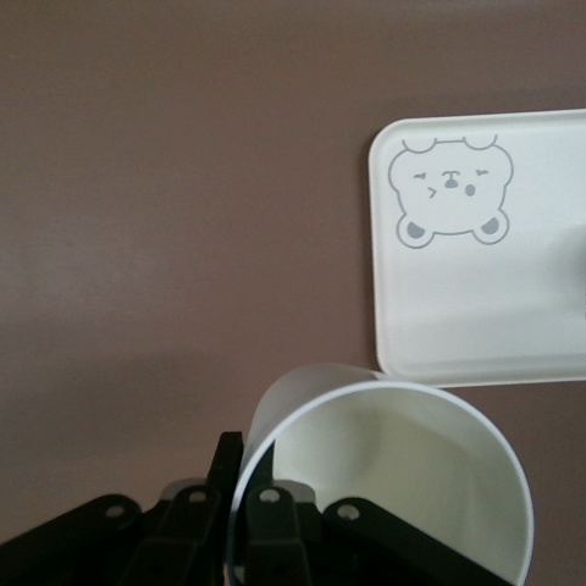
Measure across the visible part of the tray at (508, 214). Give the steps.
Actual size ≈ 22.1 cm
Edge pixels: (513, 114), (527, 381)
Size in pixels = √((527 − 513)² + (381 − 114)²) = 267 px
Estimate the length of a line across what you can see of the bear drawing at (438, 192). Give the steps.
Actual size ≈ 8.9 cm
Edge pixels: (398, 195), (505, 189)
Size in pixels = √((505 − 398)² + (195 − 189)²) = 107 px
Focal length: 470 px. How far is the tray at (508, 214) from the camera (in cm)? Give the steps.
Distance = focal length × actual size / size in pixels = 470 × 22.1 / 267 = 38.9 cm
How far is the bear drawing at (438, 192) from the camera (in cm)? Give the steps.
Distance = focal length × actual size / size in pixels = 470 × 8.9 / 107 = 39.1 cm
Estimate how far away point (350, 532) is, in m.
0.103
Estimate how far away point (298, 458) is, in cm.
19.8
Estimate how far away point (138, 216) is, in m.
0.401
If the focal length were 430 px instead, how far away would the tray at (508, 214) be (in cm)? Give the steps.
Distance = focal length × actual size / size in pixels = 430 × 22.1 / 267 = 35.6 cm
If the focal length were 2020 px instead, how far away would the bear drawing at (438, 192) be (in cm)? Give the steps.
Distance = focal length × actual size / size in pixels = 2020 × 8.9 / 107 = 168.0 cm
